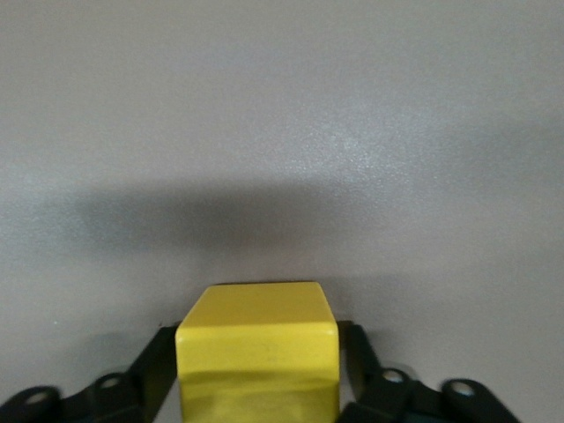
**Question:** Length of the straight line joining point column 322, row 336 and point column 62, row 409? (in cm) Answer in JSON.
**Answer:** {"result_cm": 8.2}

**Question:** I want to know how far the yellow block is from the camera. (in cm) Answer in JSON.
**Answer:** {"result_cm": 10.2}

**Question:** Find the depth of point column 189, row 278. (in cm) Answer in JSON.
**Answer:** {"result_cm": 15.0}

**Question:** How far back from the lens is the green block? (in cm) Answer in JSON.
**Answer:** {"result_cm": null}

